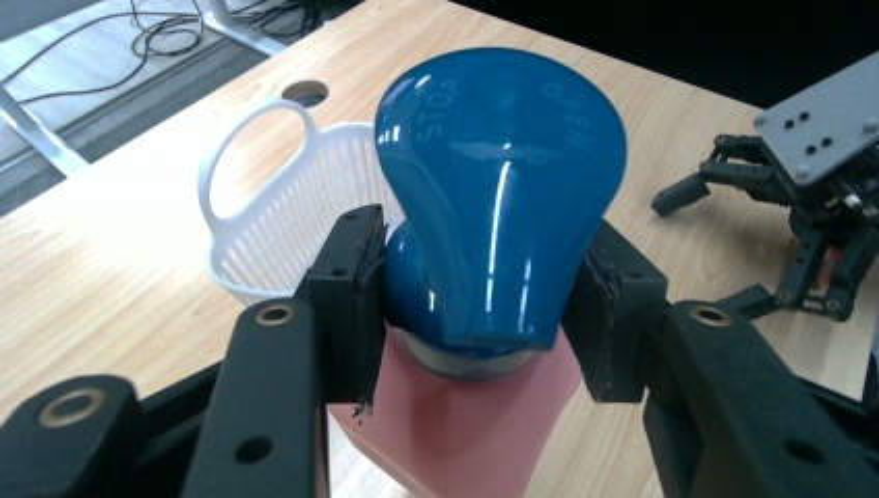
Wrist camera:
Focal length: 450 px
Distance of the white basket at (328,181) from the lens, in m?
approximately 0.308 m
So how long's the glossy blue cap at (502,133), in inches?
approximately 2.2 in
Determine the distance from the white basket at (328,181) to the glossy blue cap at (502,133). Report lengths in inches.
approximately 9.8 in
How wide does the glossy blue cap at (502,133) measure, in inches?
approximately 1.5 in
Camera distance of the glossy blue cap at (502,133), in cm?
approximately 7.5 cm
